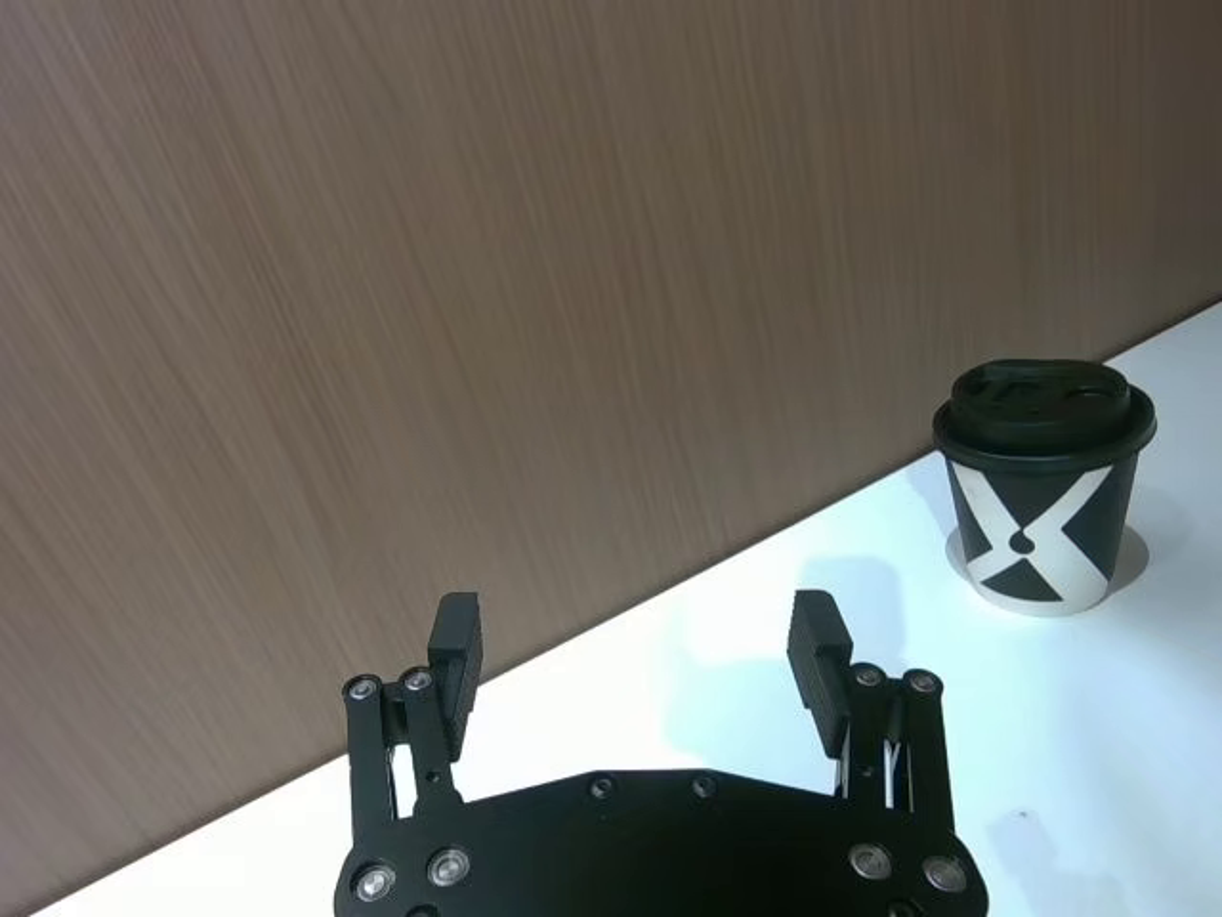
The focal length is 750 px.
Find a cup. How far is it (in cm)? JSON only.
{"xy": [1041, 438], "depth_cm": 31.6}
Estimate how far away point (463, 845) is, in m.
0.121
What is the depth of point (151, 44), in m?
0.281
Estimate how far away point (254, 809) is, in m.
0.379
